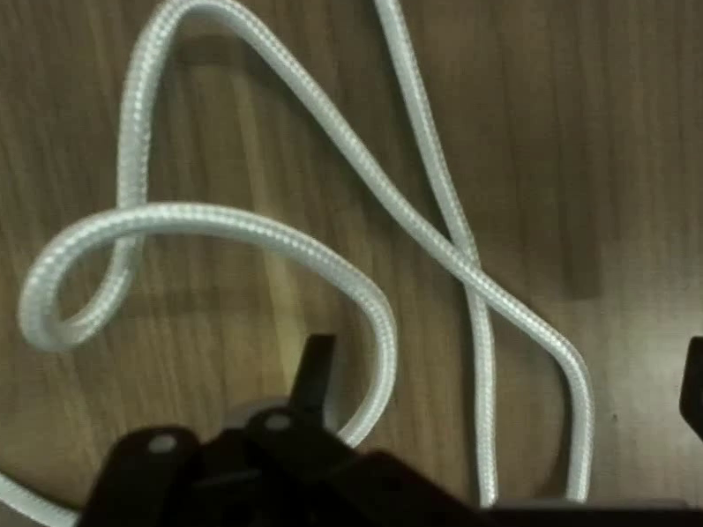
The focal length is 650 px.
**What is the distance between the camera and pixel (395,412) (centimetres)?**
About 20.1 centimetres.

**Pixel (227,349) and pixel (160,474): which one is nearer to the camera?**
Pixel (160,474).

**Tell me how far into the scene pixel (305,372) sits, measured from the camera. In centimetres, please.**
About 13.6 centimetres.

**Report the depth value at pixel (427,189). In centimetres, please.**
About 18.2 centimetres.

